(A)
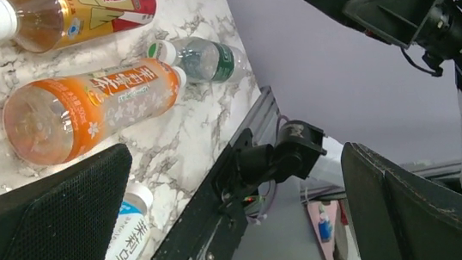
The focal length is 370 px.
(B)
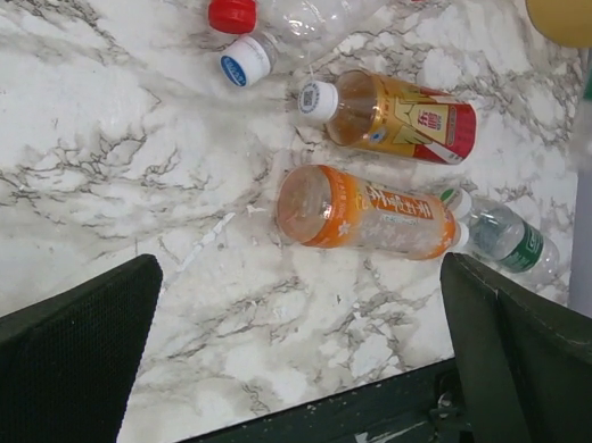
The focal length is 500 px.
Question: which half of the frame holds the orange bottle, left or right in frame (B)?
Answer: Right

